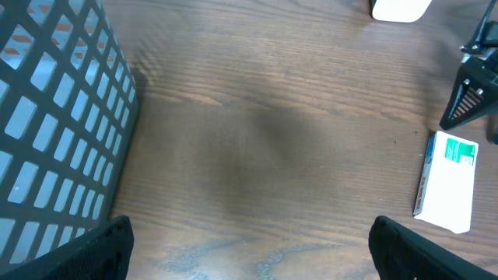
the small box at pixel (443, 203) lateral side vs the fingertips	Right
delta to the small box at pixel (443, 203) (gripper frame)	23.6 cm right; 13.1 cm down; 17.0 cm forward
